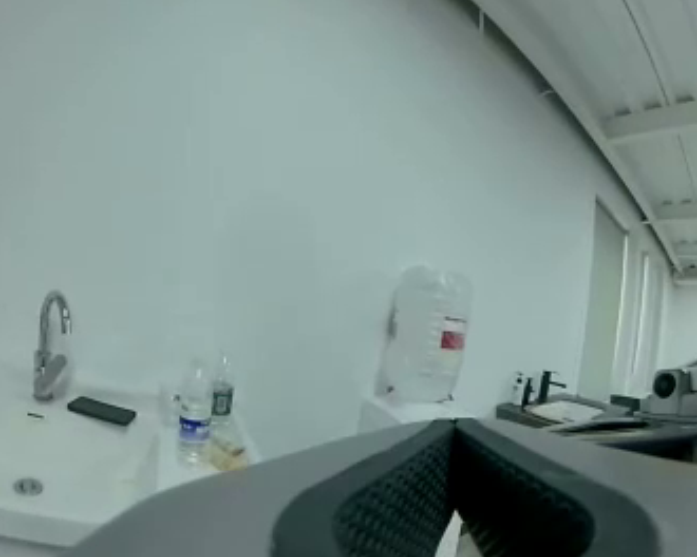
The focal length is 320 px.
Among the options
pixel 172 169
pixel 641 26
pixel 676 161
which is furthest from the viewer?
pixel 676 161

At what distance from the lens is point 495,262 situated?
1.464 meters

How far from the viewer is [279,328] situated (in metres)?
0.998

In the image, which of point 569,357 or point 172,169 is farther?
point 569,357

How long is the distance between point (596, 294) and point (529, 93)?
1.846 meters

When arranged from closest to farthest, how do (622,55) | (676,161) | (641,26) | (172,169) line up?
(172,169) → (641,26) → (622,55) → (676,161)

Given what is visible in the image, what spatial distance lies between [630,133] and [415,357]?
8.141 feet

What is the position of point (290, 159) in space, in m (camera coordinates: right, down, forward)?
(-0.193, -0.371, 1.003)

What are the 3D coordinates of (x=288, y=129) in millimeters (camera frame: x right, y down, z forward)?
(-208, -469, 996)

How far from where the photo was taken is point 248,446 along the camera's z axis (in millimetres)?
723

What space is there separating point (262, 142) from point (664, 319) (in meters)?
5.241

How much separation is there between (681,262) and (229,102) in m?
5.470

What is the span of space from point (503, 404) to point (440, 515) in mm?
1733

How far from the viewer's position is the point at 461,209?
1349 millimetres

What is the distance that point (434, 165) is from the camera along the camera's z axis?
4.172 feet

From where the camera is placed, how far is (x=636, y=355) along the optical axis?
2804mm

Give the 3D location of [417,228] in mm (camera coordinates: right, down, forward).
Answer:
(265, -198, 1234)

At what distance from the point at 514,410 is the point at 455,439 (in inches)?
66.79

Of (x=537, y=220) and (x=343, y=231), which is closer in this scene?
(x=343, y=231)

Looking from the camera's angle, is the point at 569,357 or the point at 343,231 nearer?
the point at 343,231

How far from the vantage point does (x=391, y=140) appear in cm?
117.4

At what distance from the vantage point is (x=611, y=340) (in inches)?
97.95

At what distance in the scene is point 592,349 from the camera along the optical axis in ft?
7.268
